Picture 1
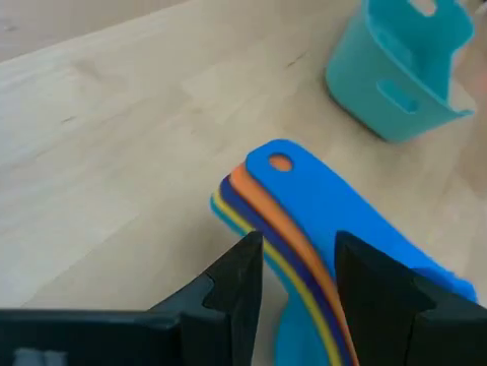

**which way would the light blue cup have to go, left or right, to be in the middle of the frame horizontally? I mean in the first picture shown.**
Left

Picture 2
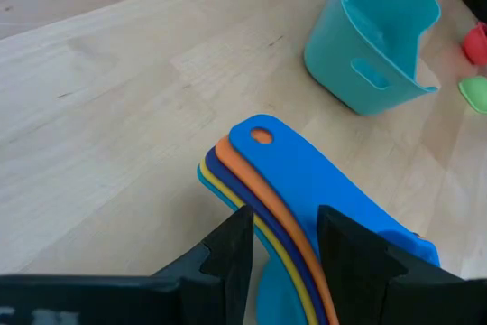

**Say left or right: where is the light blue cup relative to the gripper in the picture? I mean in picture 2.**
Right

